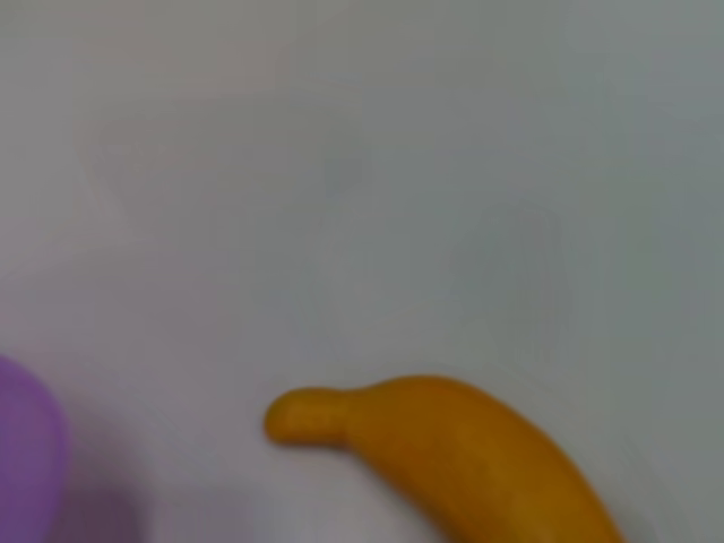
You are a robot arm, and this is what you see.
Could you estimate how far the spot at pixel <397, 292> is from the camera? The spot at pixel <397, 292> sits 23.3 centimetres from the camera.
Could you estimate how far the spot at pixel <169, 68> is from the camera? The spot at pixel <169, 68> sits 28.6 centimetres from the camera.
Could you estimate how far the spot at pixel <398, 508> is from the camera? The spot at pixel <398, 508> sits 19.9 centimetres from the camera.
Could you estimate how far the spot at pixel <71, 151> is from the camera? The spot at pixel <71, 151> sits 26.5 centimetres from the camera.
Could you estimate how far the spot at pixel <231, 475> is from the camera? The spot at pixel <231, 475> sits 20.5 centimetres from the camera.
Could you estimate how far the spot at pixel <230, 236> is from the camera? The spot at pixel <230, 236> sits 24.5 centimetres from the camera.
